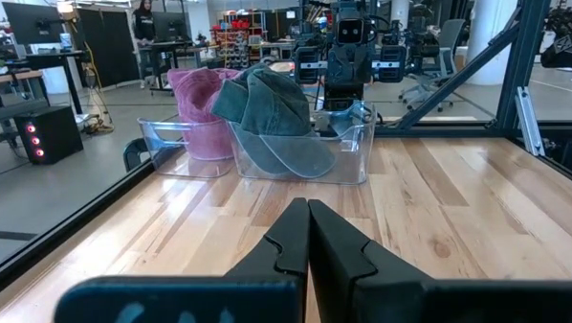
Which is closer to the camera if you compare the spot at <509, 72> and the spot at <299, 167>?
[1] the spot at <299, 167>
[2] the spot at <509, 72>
1
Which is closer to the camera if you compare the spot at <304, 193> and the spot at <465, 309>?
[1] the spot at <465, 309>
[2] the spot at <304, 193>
1
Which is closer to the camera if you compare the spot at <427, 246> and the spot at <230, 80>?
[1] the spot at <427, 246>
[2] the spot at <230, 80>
1
